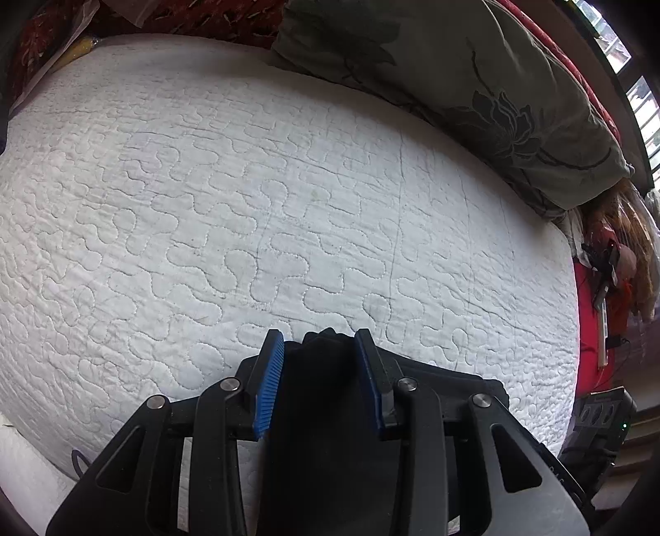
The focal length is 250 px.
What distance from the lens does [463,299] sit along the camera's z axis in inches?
8.38

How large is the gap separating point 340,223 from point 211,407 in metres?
0.158

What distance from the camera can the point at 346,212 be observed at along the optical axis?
0.653 feet

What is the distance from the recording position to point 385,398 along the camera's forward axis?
0.070 m

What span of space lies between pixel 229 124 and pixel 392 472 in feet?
0.981

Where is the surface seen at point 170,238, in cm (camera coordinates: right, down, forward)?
(-10.1, -2.2, 15.1)

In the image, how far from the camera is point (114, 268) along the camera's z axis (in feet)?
0.427

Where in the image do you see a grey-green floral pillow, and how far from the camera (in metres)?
[474,82], 0.221 metres

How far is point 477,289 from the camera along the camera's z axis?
22.3cm

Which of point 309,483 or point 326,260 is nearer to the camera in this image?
point 309,483

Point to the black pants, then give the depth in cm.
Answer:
[321, 391], 12.5 cm

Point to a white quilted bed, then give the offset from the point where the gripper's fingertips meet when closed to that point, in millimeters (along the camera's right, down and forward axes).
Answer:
(288,185), offset (-24, -102, 61)

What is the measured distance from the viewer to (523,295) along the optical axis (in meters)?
0.257

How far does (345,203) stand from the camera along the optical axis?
0.201m

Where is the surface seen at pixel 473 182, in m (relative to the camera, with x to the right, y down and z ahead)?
(0.211, -0.122, 0.288)

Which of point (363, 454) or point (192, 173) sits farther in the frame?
point (192, 173)

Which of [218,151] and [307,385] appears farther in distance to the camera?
[218,151]

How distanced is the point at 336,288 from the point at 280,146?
0.133 metres

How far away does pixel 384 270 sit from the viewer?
0.191 metres

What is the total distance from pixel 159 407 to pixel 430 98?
0.426 m
